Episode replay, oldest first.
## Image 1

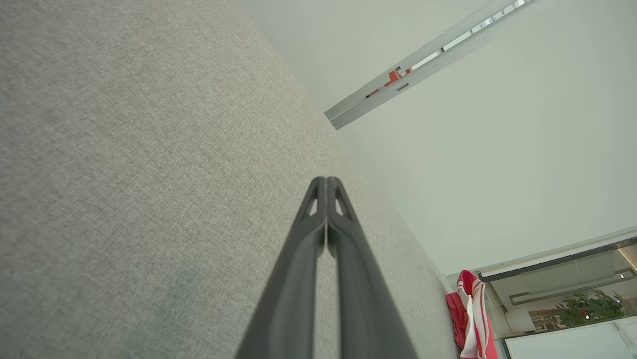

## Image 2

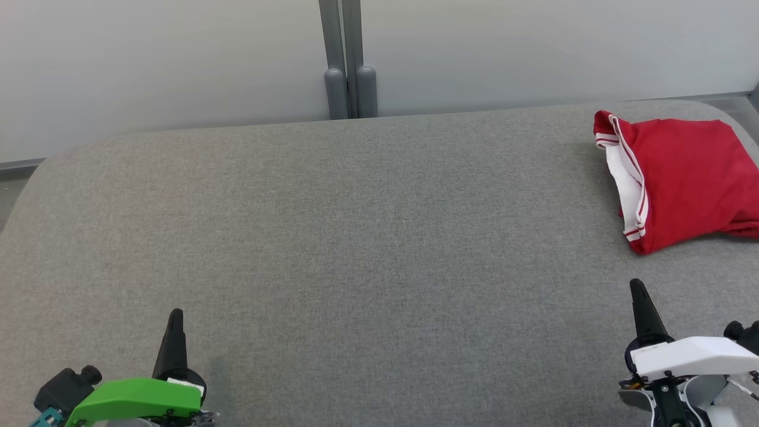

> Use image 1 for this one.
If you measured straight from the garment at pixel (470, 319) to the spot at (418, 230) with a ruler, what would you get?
53.4 cm
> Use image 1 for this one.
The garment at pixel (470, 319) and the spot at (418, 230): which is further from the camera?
the spot at (418, 230)
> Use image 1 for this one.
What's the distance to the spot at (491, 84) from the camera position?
63.4 cm
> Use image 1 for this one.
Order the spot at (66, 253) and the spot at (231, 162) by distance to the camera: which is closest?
the spot at (66, 253)
